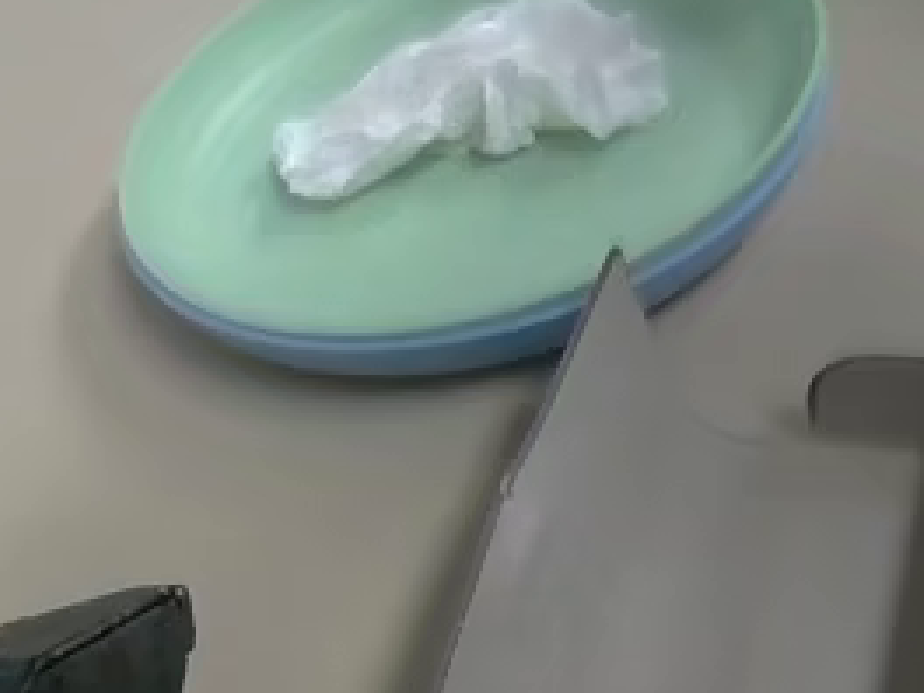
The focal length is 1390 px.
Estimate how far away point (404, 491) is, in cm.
29.5
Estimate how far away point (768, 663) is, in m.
0.25
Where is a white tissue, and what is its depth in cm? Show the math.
Pixel: (530, 64)
Edges: (275, 133), (650, 48)
Size in pixels = √((650 − 275)² + (133 − 48)²) = 385 px
True size ≈ 10.3 cm
Distance from the camera = focal length × true size ÷ size in pixels = 1390 × 10.3 ÷ 385 = 37.2 cm
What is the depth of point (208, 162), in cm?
37.2
